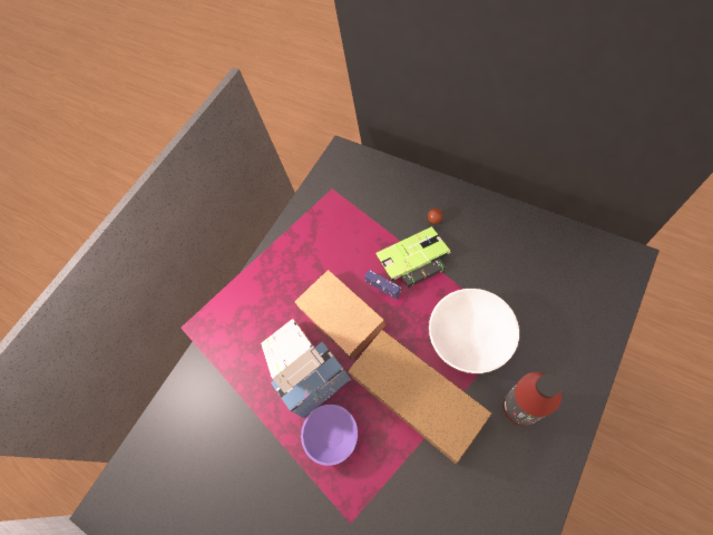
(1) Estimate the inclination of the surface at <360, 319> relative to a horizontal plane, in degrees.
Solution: 0°.
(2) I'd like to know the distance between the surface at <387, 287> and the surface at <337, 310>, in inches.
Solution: 4.2 inches.
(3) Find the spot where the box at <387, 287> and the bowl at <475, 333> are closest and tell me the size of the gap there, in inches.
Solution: 3.2 inches.
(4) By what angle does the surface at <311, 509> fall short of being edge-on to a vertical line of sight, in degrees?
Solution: 90°.
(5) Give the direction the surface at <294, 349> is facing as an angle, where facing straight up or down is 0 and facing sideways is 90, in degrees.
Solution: 51°.
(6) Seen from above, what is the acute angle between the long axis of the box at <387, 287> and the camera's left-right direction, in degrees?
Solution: 34°.
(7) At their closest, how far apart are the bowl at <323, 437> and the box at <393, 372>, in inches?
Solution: 2.0 inches.
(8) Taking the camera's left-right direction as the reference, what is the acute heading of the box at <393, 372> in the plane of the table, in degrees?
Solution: 40°.
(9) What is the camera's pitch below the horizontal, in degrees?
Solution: 63°.
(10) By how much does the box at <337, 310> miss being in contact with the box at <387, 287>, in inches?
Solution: 1.6 inches.
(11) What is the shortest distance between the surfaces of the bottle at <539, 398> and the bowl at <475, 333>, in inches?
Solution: 1.5 inches.
